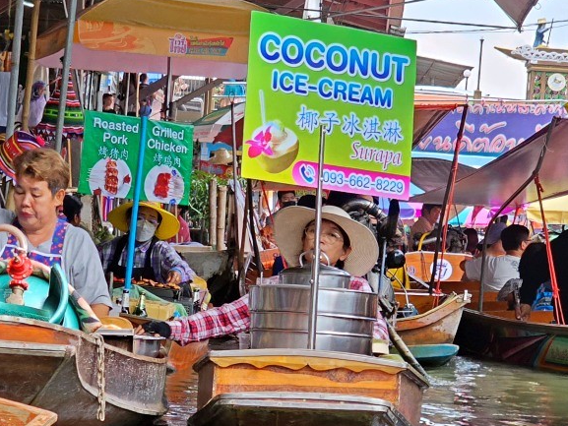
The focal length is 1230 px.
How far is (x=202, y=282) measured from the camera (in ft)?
34.1

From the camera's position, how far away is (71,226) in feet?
20.6

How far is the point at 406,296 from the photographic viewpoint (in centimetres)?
1354

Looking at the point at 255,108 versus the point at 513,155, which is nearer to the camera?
the point at 255,108

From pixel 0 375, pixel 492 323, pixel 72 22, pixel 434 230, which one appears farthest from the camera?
pixel 434 230

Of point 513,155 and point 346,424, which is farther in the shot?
point 513,155

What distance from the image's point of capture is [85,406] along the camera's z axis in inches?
224

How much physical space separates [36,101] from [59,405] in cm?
674

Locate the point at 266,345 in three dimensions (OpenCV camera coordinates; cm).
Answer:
(-10, 71, 658)

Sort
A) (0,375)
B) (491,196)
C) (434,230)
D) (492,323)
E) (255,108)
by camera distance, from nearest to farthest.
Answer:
(0,375) < (255,108) < (492,323) < (491,196) < (434,230)

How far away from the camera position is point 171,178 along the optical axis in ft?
31.9

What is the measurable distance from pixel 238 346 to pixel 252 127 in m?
1.55

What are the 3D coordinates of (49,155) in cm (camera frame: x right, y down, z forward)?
(-114, -28, 593)

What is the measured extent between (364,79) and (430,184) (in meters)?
12.0

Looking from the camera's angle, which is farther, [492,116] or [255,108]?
[492,116]

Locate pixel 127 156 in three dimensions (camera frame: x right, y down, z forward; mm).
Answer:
(-1211, -436, 9453)

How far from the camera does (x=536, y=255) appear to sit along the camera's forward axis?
13641 mm

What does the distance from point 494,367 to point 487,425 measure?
4.47 metres

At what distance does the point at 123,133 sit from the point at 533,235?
16427mm

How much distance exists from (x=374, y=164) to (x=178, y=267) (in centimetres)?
263

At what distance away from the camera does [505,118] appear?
22588mm

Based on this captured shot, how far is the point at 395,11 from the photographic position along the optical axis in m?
18.5

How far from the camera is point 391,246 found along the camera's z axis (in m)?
12.8
